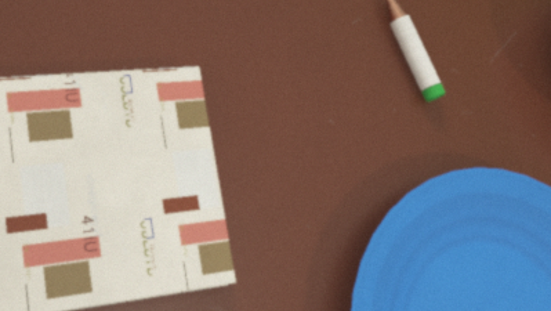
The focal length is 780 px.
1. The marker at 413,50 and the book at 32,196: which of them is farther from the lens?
the marker
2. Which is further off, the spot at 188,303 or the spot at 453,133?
the spot at 453,133
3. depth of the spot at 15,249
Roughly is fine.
about 413 millimetres
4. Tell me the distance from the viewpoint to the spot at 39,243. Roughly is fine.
about 418 millimetres
